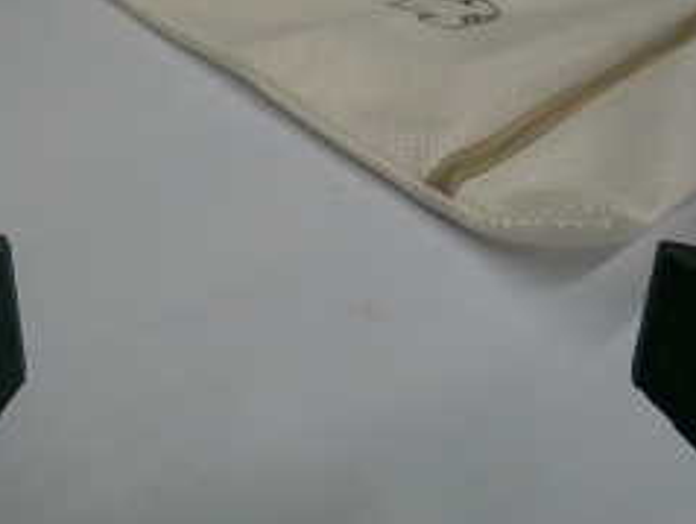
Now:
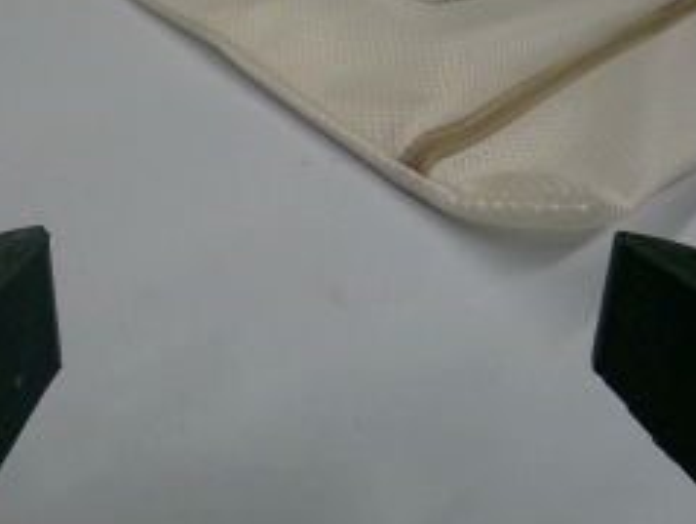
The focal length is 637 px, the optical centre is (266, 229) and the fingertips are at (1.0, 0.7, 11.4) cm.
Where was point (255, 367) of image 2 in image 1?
[289, 384]
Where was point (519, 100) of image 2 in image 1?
[540, 120]
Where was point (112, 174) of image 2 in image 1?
[146, 202]
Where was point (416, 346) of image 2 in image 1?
[448, 361]
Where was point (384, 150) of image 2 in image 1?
[411, 173]
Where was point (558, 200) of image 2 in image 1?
[580, 217]
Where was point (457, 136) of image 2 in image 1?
[481, 156]
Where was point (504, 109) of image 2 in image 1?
[526, 130]
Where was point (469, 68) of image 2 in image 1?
[491, 91]
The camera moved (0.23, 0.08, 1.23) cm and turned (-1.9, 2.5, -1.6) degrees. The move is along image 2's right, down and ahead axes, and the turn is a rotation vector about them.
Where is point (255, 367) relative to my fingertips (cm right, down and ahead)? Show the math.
Match in image 1: (289, 384)
Lens distortion: small
Without the rotation = (289, 384) rotated by (1.9, -2.5, 1.6) degrees = (257, 362)
Disparity in y = 362 - 367 = -5 px, too small to triangulate
Depth ≈ 19.4 cm
Right of the camera = (x - centre x) · depth / focal length = (255 - 266) · 19.4 / 637 = -0.3 cm
Down from the camera = (y - centre y) · depth / focal length = (367 - 229) · 19.4 / 637 = 4.2 cm
Offset = (right, down, depth) - fingertips = (-0.3, 4.2, 19.4) - (1.0, 0.7, 11.4) = (-1.3, 3.5, 8.0) cm
Between the fingers? no
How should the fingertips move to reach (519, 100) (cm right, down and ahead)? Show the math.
Match in image 1: (540, 120)
Lens distortion: small
Without the rotation = (540, 120) rotated by (1.9, -2.5, 1.6) degrees = (512, 107)
Disparity in x = 512 - 519 = -7 px, too small to triangulate
Depth ≈ 29.9 cm
Right of the camera = (x - centre x) · depth / focal length = (519 - 266) · 29.9 / 637 = 11.9 cm
Down from the camera = (y - centre y) · depth / focal length = (100 - 229) · 29.9 / 637 = -6.1 cm
Offset = (right, down, depth) - fingertips = (11.9, -6.1, 29.9) - (1.0, 0.7, 11.4) = (10.9, -6.8, 18.5) cm
Between the fingers? no
